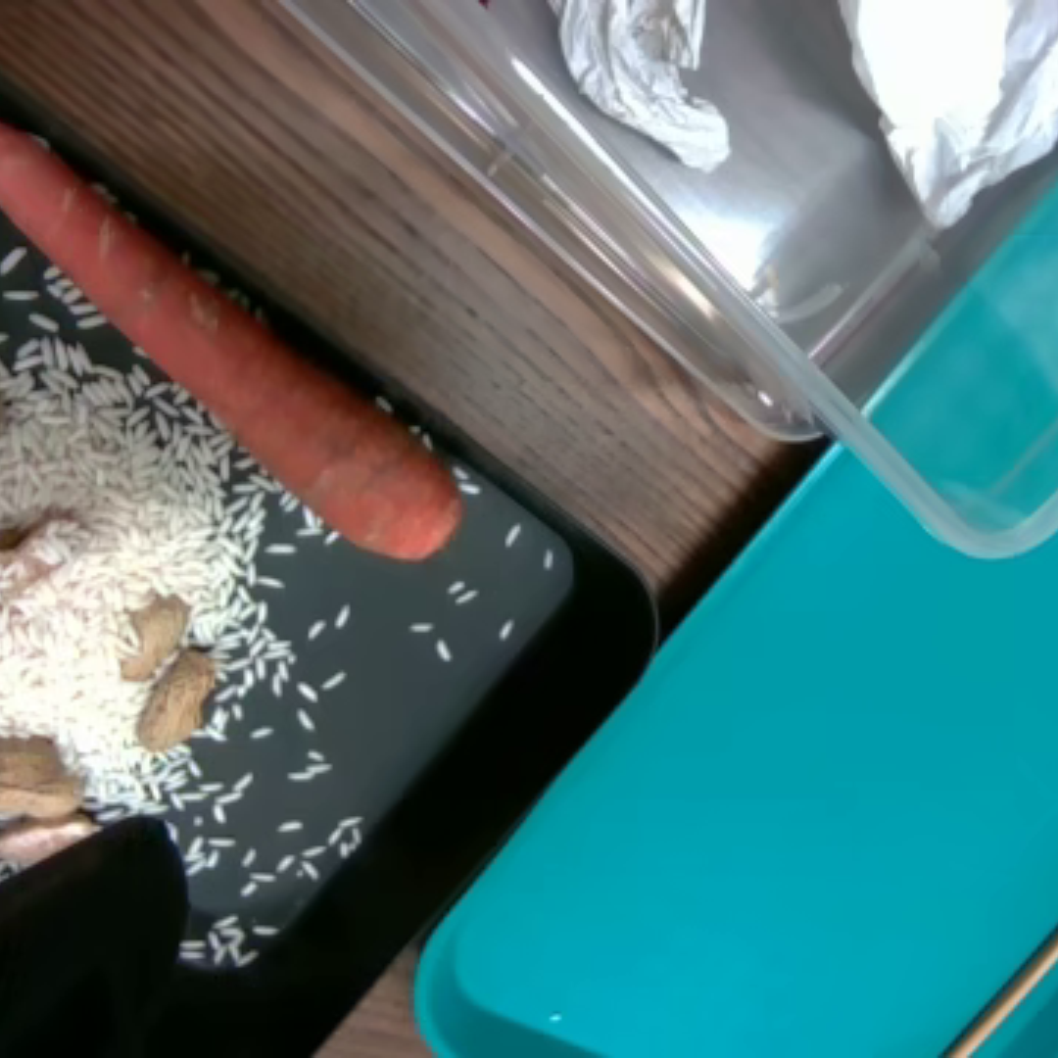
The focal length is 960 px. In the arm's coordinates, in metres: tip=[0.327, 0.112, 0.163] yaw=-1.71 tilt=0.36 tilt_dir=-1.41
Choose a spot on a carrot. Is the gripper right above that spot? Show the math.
Carrot: pixel (307, 424)
Spot straight below the gripper: (429, 477)
Offset right in the picture ≈ -0.025 m
Offset up in the picture ≈ 0.014 m
Picture right, in the arm's axes = (cos(yaw), sin(yaw)) = (cos(-1.71), sin(-1.71)) = (-0.139, -0.990)
Picture up, in the arm's axes = (-sin(yaw), cos(yaw)) = (0.990, -0.139)
Move = offset right × picture right + offset up × picture up = -0.025 × (-0.139, -0.990) + 0.014 × (0.990, -0.139) = (0.017, 0.023) m
Goal = tip + move = (0.327, 0.112) + (0.017, 0.023) = (0.344, 0.135) m
Length of the move = √(0.017² + 0.023²) = 0.029 m
Lined up (within 0.02 m)? 0.029 ≥ 0.02, so no
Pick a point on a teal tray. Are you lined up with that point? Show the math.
Teal tray: pixel (786, 877)
Spot straight below the gripper: (429, 477)
Offset right in the picture ≈ 0.118 m
Offset up in the picture ≈ -0.168 m
Picture right, in the arm's axes = (cos(yaw), sin(yaw)) = (cos(-1.71), sin(-1.71)) = (-0.139, -0.990)
Picture up, in the arm's axes = (-sin(yaw), cos(yaw)) = (0.990, -0.139)
Move = offset right × picture right + offset up × picture up = 0.118 × (-0.139, -0.990) + (-0.168) × (0.990, -0.139) = (-0.183, -0.093) m
Goal = tip + move = (0.327, 0.112) + (-0.183, -0.093) = (0.144, 0.019) m
Length of the move = √((-0.183)² + (-0.093)²) = 0.205 m
Lined up (within 0.02 m)? 0.205 ≥ 0.02, so no
